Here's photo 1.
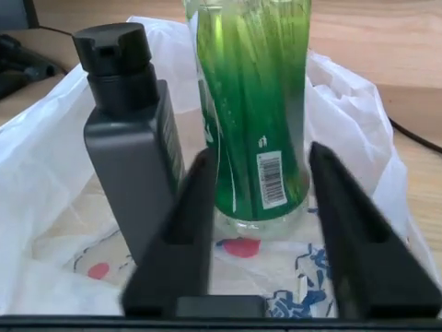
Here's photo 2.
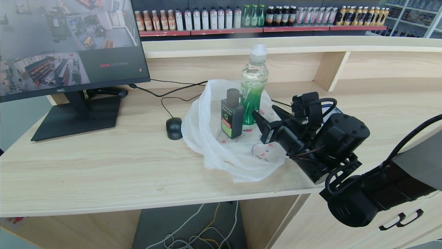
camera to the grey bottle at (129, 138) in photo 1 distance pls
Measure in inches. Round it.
approximately 6 inches
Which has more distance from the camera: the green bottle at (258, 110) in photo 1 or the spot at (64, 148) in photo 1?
the spot at (64, 148) in photo 1
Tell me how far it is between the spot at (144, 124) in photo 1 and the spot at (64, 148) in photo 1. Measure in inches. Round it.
approximately 4 inches
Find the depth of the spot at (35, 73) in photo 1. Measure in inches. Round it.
approximately 22 inches
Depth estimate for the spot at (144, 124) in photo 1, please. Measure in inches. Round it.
approximately 6 inches
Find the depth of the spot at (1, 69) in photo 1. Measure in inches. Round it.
approximately 24 inches
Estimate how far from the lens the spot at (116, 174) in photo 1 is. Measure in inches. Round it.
approximately 6 inches
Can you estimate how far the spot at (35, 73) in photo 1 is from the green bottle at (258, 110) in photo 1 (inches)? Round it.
approximately 22 inches
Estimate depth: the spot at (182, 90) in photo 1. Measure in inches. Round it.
approximately 11 inches
